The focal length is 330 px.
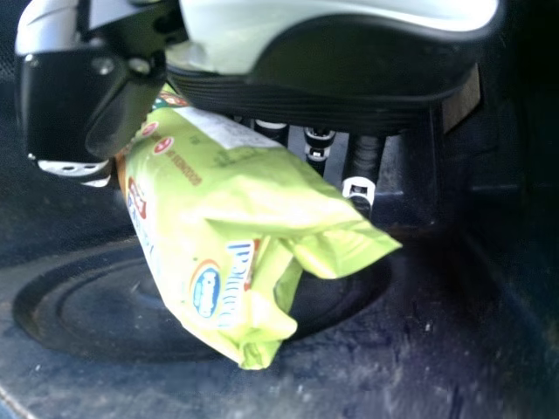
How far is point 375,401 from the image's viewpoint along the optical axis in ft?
0.23

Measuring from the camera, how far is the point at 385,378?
7.8cm

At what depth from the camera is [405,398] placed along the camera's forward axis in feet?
0.23

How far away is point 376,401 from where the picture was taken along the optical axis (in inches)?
2.74

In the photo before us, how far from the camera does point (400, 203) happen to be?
0.30m

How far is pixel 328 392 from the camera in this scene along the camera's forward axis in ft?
0.25

